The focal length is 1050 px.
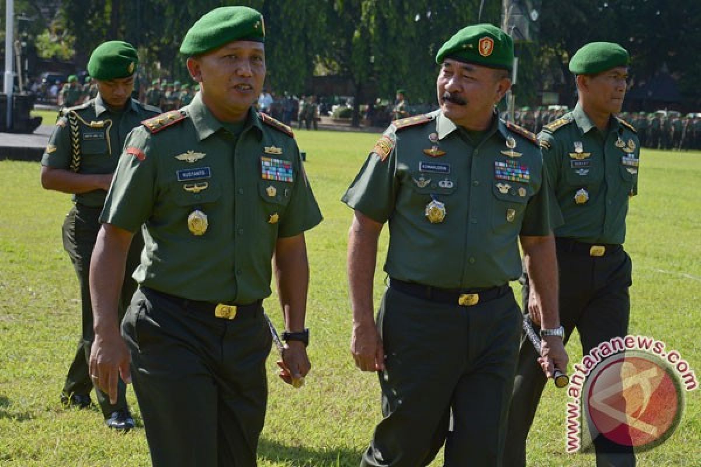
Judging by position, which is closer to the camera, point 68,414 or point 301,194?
point 301,194

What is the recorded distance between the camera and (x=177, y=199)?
3.68m

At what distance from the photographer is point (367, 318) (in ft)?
13.5

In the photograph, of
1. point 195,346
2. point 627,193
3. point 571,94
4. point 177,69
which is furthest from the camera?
point 571,94

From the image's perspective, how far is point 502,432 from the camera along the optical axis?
406 cm

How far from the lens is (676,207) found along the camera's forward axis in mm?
19906

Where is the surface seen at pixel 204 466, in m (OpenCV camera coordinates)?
(-0.51, 0.81, 3.63)

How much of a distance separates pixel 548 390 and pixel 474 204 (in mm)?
3300

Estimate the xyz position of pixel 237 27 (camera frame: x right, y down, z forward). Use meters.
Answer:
(-0.40, -0.73, 3.71)

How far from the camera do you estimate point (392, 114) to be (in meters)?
49.9

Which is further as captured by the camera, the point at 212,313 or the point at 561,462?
the point at 561,462

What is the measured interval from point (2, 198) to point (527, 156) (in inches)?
515

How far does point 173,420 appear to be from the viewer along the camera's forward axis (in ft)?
11.9

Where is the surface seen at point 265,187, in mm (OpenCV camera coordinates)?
(-311, -168, 3822)

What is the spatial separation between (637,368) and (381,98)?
4987 centimetres

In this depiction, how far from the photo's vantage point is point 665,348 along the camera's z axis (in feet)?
26.7

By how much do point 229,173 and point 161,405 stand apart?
0.86m

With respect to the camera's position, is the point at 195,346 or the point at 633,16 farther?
the point at 633,16

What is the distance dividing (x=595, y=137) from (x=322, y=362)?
2826 millimetres

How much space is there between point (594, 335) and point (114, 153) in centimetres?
282

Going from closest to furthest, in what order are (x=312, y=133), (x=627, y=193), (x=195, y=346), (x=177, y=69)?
(x=195, y=346) < (x=627, y=193) < (x=312, y=133) < (x=177, y=69)

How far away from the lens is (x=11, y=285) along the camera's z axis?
9711 millimetres

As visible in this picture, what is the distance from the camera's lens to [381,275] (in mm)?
11305
